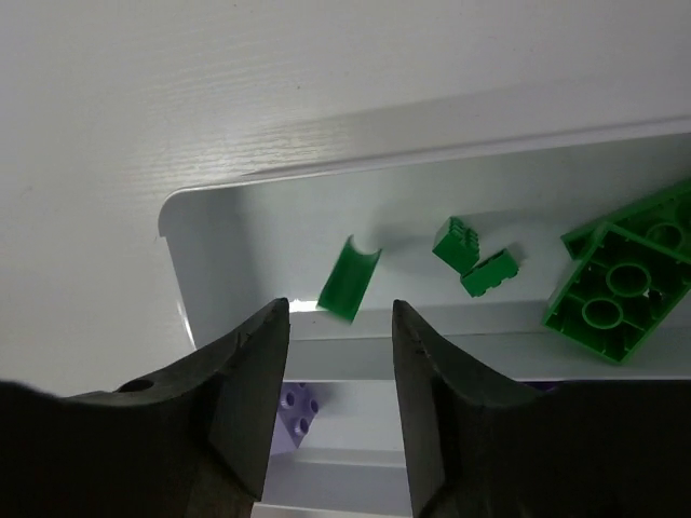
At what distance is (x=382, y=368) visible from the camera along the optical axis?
18.9cm

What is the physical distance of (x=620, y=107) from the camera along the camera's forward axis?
0.528 feet

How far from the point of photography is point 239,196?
0.211m

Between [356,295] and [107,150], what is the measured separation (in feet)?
0.512

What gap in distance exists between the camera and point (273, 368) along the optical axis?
12.8 centimetres

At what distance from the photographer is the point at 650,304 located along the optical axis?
0.147m

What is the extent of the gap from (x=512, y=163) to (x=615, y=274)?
59mm

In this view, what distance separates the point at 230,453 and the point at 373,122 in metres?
0.145

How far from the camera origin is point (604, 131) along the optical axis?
0.164 m

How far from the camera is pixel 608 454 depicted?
3.1 cm

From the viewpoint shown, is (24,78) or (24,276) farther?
(24,276)

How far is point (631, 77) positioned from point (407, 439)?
0.153 meters

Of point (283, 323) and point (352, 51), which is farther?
point (352, 51)

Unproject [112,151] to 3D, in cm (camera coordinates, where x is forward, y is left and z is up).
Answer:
(22.4, 12.8, 5.6)

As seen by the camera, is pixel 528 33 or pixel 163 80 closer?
pixel 528 33

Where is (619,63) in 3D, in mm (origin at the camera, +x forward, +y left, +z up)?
(157, -99, 73)

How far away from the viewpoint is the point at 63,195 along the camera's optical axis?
241mm

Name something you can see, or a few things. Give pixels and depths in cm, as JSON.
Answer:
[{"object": "curved green brick", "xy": [351, 278], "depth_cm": 19.2}, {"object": "big green brick", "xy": [621, 285], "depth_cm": 14.7}]
